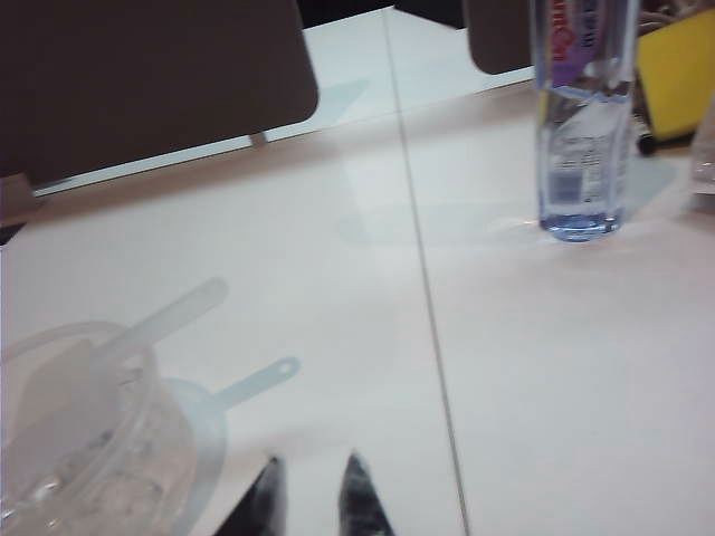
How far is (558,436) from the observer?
269mm

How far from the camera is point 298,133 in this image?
719 mm

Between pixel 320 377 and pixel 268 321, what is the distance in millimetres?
83

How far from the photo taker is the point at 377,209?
501 millimetres

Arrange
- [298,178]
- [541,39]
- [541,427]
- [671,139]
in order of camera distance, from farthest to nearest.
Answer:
1. [298,178]
2. [671,139]
3. [541,39]
4. [541,427]

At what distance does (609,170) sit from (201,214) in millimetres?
424

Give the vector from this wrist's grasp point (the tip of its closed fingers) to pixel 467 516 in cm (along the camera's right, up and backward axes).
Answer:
(5.9, -8.4, -15.2)

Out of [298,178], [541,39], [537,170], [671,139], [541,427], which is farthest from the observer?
[298,178]

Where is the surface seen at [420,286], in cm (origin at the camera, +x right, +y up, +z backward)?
(4.4, -1.6, -39.3)

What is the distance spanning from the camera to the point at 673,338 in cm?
30.1

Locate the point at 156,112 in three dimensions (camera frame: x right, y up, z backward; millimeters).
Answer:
(-275, 205, -677)

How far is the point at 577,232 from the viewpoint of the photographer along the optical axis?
1.282ft

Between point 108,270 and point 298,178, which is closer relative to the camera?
point 108,270

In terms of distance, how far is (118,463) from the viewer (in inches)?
9.41

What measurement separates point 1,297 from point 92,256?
3.82 inches

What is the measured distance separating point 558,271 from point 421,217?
14.3 cm

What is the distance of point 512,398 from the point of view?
0.294 metres

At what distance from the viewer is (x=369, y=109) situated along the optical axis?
0.723 metres

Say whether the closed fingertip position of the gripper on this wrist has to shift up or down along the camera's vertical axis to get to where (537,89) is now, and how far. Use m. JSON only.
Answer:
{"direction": "up", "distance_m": 0.158}

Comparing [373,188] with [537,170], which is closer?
[537,170]

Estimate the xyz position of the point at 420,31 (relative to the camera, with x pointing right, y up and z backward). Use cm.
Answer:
(11.1, 45.9, -99.7)

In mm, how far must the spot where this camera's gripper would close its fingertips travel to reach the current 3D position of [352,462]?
203

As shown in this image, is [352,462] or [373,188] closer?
[352,462]

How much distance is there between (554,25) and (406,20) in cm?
88.6

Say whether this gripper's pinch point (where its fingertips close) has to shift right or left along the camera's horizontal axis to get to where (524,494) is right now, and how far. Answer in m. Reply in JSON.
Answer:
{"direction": "right", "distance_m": 0.087}

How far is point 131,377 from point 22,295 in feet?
1.103

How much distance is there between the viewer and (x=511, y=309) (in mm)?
350
